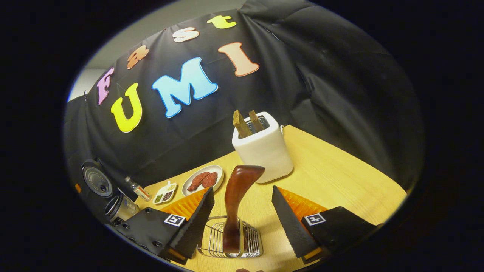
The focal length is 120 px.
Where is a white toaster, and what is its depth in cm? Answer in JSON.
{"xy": [261, 148], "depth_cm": 26.9}
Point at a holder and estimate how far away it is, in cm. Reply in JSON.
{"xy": [216, 227], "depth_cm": 22.6}
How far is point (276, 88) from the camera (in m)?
0.68
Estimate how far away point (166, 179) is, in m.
0.66
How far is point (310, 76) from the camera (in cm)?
56.3
